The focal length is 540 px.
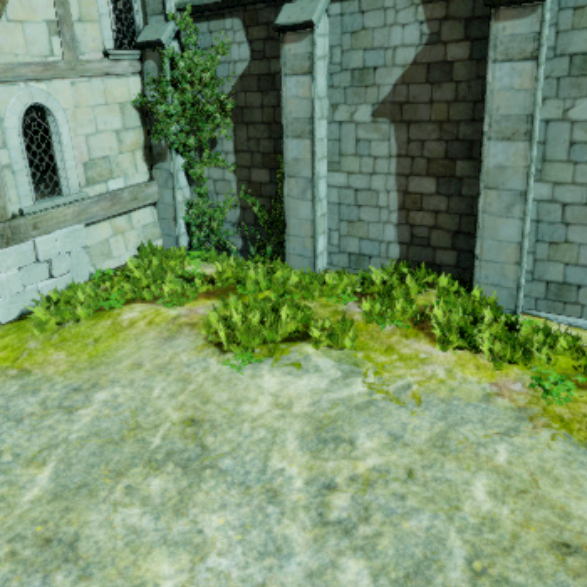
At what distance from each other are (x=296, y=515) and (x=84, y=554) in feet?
6.74

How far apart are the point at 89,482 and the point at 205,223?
23.3ft

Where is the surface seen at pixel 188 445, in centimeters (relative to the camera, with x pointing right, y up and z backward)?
(-129, -181, -668)

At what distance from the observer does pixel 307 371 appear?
7507mm

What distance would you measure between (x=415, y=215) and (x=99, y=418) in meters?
6.23

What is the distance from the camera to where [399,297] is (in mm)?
9116

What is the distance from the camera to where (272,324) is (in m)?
8.22

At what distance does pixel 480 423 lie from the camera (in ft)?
20.6

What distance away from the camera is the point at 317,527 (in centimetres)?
536

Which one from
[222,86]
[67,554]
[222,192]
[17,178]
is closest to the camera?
[67,554]

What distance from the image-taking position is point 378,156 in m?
9.79

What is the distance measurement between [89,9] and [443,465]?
34.2ft

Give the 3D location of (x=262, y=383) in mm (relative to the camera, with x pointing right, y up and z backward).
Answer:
(-439, -1175, -7415)

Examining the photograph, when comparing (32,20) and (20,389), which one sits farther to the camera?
(32,20)

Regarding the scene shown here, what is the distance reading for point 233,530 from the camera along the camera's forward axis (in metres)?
5.47

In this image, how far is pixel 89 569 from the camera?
5.17 meters

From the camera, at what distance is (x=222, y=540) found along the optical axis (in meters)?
5.39

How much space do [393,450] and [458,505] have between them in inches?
36.3

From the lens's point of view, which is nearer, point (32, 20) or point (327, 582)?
point (327, 582)

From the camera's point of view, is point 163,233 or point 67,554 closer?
point 67,554

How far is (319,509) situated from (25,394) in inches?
190

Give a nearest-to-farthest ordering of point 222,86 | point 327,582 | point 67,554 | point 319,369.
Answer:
point 327,582
point 67,554
point 319,369
point 222,86

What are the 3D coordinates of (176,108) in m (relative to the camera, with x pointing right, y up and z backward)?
(-2.61, 4.16, -11.47)
